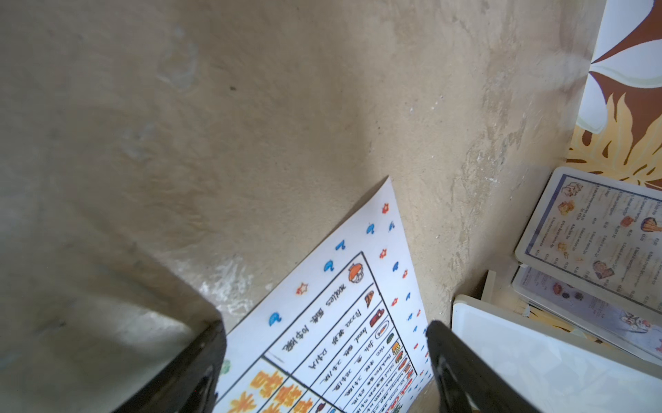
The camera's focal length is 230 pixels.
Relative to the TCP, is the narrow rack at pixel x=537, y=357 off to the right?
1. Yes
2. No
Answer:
1
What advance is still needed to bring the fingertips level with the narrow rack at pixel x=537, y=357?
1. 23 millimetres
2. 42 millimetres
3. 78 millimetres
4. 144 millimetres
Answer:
3
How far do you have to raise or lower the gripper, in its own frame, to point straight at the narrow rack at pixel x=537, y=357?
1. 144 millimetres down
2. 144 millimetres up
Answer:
1
